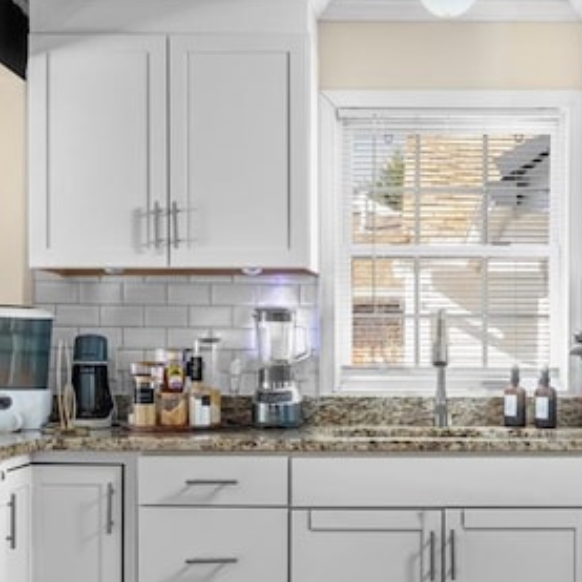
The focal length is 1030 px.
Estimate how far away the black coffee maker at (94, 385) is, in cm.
351.6
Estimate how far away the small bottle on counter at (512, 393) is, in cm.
356.6
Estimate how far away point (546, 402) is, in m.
3.55
